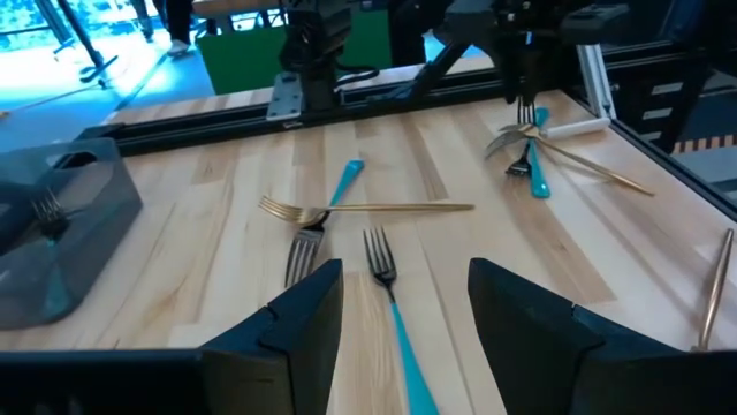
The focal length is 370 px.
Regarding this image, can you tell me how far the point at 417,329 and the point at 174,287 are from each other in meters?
0.223

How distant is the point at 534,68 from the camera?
0.367 metres

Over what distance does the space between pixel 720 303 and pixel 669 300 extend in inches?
1.27

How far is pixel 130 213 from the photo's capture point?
41.7cm

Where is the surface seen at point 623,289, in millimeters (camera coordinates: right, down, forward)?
(194, 61, 285)

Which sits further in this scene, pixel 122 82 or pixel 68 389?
pixel 122 82

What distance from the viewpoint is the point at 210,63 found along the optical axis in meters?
1.605

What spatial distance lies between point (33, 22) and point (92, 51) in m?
0.598

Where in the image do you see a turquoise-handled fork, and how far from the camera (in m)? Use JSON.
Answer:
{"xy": [392, 301], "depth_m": 0.300}

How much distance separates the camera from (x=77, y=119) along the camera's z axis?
108.64 inches

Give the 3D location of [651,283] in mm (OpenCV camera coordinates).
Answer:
(217, 56, 287)

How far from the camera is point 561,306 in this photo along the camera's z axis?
0.074 meters

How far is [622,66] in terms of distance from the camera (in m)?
0.555

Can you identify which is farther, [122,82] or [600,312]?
[122,82]

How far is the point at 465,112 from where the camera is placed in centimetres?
53.3

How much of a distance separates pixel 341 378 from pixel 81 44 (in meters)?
4.498

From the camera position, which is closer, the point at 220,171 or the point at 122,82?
the point at 220,171

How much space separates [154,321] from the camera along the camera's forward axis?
31.2cm
